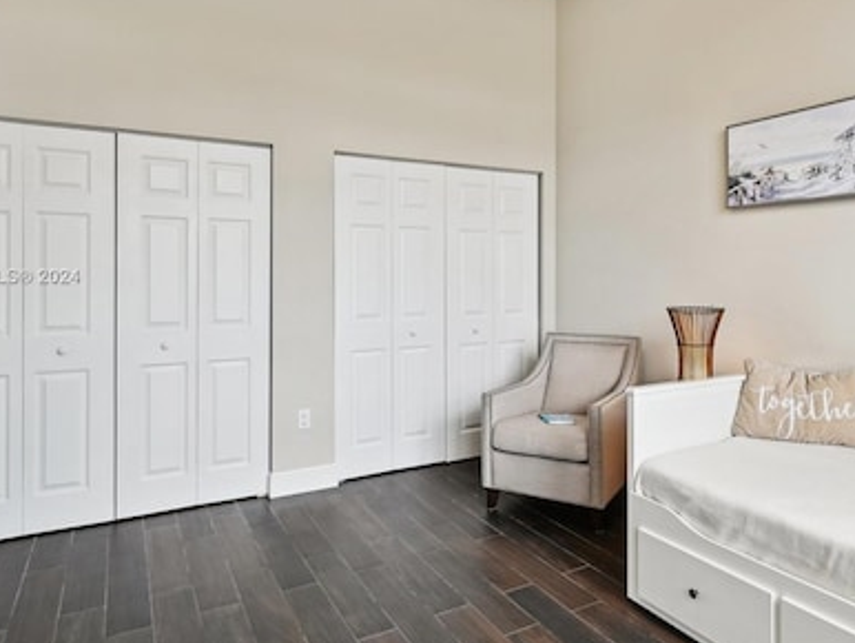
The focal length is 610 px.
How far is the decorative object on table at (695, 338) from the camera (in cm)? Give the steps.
Edges: (695, 305), (695, 380)
Real size ≈ 35.6 cm
Size in pixels = 380 - 305 = 75 px
Distance = focal length · real size / size in pixels = 610 · 35.6 / 75 = 289.5 cm
